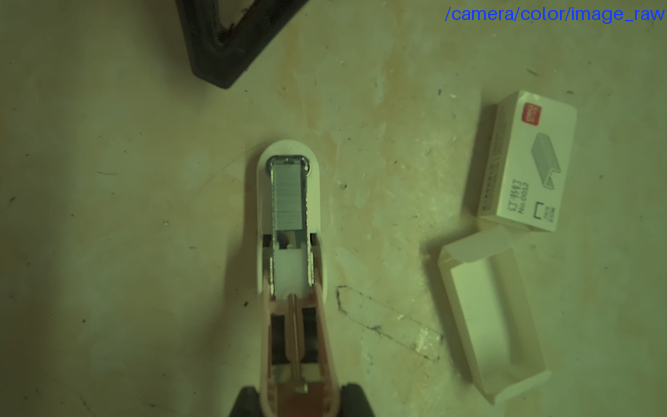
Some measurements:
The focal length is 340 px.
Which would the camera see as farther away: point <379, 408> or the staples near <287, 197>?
point <379, 408>
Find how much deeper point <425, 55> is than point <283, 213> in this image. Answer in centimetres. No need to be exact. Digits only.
4
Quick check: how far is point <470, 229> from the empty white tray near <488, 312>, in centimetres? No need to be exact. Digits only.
4
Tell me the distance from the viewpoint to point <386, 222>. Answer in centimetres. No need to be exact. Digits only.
16
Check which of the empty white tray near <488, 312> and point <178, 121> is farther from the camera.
empty white tray near <488, 312>
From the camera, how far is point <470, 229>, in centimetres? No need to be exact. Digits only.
17
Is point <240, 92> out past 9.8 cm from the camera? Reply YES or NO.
YES.
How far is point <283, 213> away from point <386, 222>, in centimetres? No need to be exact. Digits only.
5
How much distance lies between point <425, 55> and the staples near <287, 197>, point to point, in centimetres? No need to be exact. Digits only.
10
